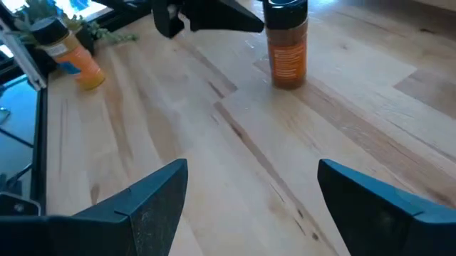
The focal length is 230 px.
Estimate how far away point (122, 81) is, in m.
0.40
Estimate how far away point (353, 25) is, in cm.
34.8
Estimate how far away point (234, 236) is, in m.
0.20
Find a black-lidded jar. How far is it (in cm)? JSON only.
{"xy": [286, 11], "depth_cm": 21.8}
